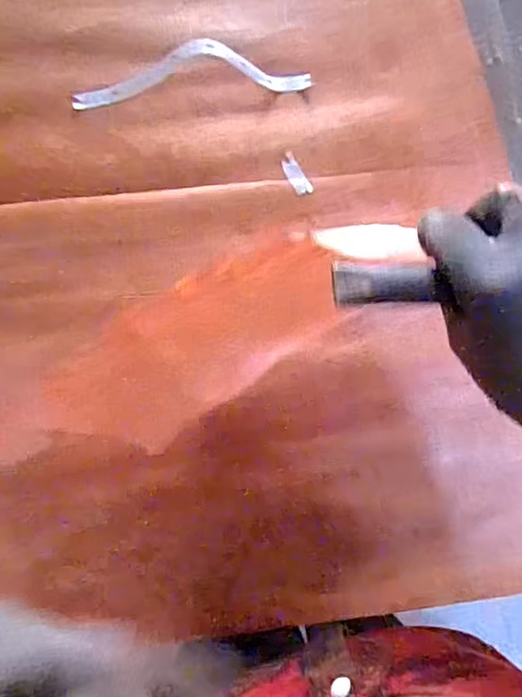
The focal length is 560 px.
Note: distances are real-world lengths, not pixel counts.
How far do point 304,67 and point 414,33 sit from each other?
10.0cm

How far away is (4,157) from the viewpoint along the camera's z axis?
1.519 feet

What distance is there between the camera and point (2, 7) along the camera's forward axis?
18.68 inches

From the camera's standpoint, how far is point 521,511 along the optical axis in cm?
43.3

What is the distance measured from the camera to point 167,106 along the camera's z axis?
0.473 meters

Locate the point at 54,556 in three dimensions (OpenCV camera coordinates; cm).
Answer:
(-16.0, 16.1, 43.3)

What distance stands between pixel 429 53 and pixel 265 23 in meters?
0.143

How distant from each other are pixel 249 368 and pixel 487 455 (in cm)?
19.8

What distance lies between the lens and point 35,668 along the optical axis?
15.9 cm

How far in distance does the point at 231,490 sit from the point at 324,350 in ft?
0.425

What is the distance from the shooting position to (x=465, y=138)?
46.4cm

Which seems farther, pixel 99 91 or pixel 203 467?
pixel 99 91

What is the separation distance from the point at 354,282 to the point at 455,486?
0.243 metres

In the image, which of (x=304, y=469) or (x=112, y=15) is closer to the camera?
(x=304, y=469)

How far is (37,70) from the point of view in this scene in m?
0.473

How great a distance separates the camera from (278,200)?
45.6 centimetres

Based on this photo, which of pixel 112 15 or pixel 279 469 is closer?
pixel 279 469

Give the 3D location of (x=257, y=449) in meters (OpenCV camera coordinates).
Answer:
(-0.002, 0.079, 0.434)

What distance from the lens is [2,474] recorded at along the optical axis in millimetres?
437

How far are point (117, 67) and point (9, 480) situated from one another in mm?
354

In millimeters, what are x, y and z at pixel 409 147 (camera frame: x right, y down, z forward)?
(123, -166, 462)
